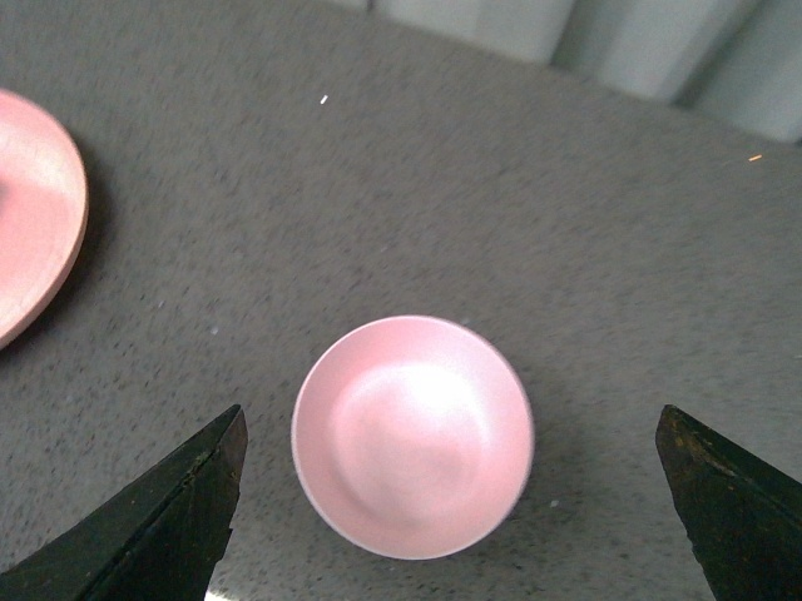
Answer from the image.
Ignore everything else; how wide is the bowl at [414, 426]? 4.8 inches
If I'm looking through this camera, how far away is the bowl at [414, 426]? 11.6 inches
